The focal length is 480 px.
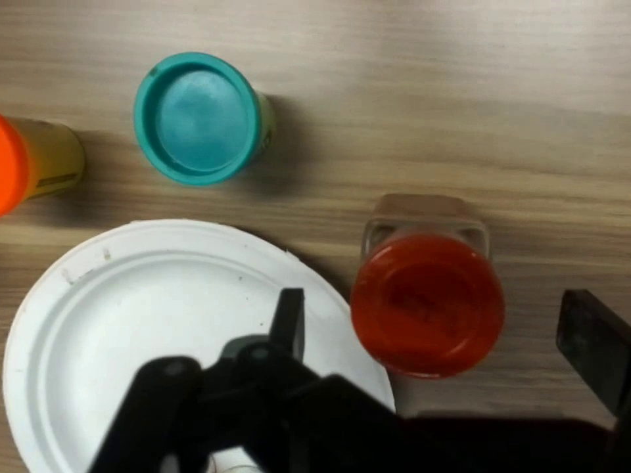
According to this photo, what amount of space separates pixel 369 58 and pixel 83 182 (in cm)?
16.5

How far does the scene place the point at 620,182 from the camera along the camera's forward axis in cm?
21.5

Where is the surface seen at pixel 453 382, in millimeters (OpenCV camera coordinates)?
(73, 77, 250)

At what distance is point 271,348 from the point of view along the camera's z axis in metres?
0.117

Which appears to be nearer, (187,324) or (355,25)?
(355,25)

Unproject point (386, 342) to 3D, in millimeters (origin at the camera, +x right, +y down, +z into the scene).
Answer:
(22, 34, 152)

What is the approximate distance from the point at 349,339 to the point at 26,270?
0.190m

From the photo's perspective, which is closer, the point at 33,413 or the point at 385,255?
the point at 385,255

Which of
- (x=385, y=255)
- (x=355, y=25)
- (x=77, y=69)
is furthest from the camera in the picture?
(x=77, y=69)

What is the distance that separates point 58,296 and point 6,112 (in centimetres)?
10.3

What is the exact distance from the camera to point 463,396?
0.251m

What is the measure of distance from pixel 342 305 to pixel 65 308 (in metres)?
0.147

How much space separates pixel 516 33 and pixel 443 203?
84 millimetres

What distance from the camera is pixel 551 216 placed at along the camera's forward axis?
0.224 metres

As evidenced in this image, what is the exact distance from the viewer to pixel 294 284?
9.25 inches

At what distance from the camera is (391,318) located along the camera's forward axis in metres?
0.150

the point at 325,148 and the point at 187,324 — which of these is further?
the point at 187,324

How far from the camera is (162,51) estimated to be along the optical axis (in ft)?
0.800

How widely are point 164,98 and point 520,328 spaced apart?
19.7 cm

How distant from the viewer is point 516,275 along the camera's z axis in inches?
9.17

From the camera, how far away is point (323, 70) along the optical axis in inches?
9.07

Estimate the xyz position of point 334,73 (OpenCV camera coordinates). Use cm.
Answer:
(0.9, -7.8, 23.0)

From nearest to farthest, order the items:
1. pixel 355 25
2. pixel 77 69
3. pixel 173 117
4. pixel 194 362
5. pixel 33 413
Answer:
1. pixel 194 362
2. pixel 173 117
3. pixel 355 25
4. pixel 77 69
5. pixel 33 413
